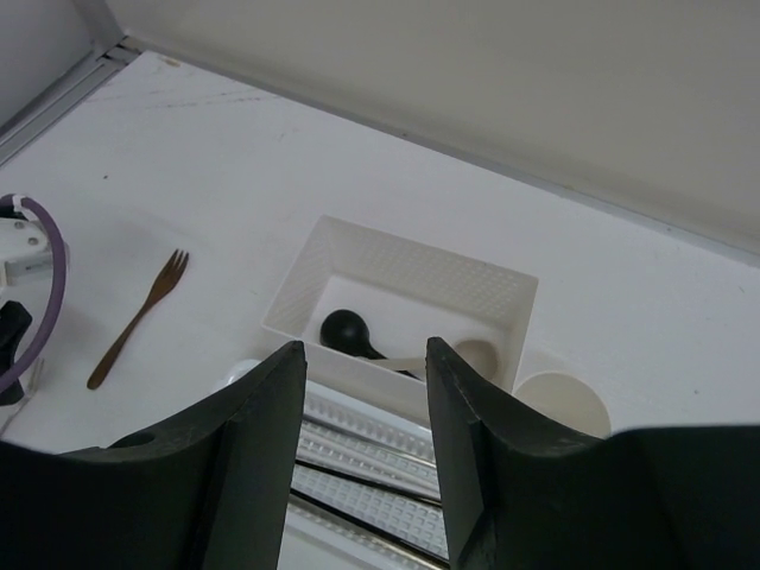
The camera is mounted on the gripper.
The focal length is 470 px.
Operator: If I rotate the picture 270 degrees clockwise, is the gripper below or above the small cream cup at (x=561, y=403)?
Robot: below
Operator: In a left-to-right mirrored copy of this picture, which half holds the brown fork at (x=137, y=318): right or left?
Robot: right
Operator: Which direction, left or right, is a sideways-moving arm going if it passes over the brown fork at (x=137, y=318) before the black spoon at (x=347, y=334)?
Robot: right
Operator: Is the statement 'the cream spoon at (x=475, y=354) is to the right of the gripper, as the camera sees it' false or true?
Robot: true
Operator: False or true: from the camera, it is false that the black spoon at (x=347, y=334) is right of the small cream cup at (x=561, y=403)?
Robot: true
